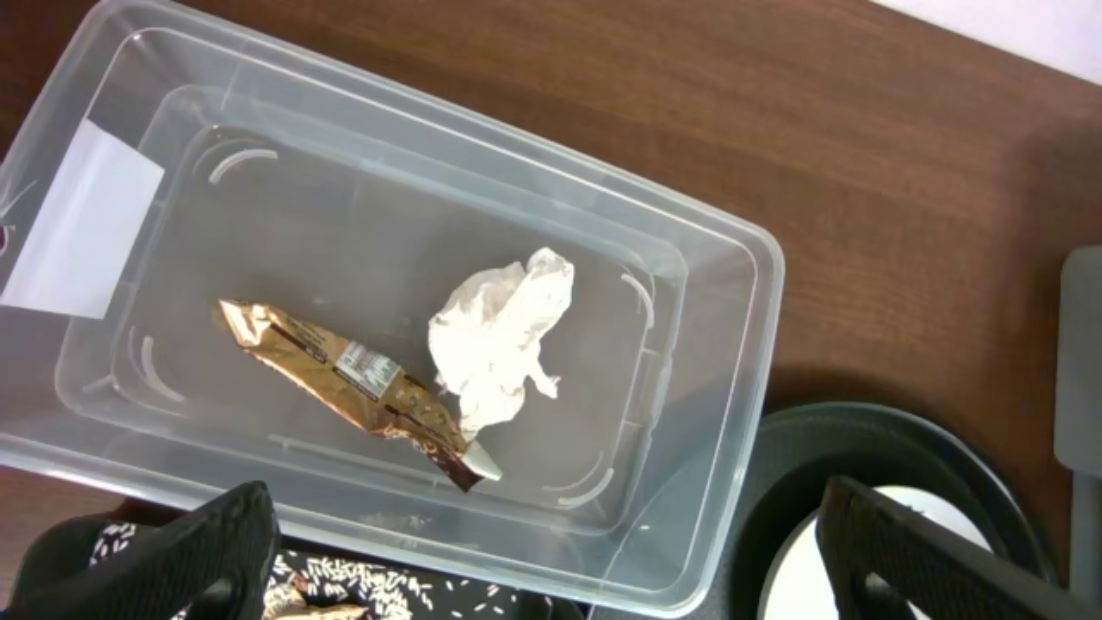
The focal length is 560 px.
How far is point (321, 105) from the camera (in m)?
0.278
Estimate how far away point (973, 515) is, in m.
0.403
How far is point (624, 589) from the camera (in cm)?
24.9
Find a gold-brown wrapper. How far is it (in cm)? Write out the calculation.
Position in the image: (350, 376)
Edge pixels: (220, 301), (467, 449)
Span in the image = √((467 − 220)² + (449 − 301)²) = 288 px
Actual span ≈ 14.5 cm
Depth = focal length × actual span ÷ span in the image = 560 × 14.5 ÷ 288 = 28.2 cm
